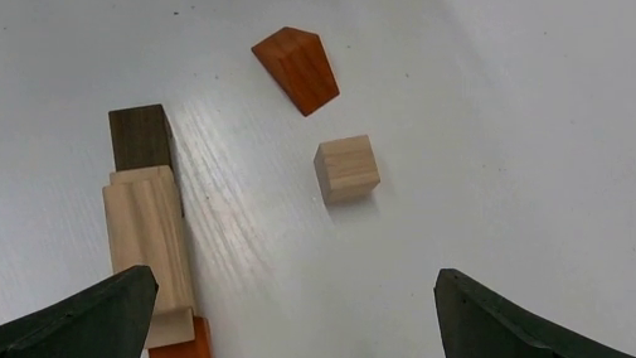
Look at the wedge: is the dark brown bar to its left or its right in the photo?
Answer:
left
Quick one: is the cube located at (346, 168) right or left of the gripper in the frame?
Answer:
right
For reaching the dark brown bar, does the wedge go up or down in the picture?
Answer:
down
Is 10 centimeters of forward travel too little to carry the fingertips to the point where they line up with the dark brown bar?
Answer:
yes
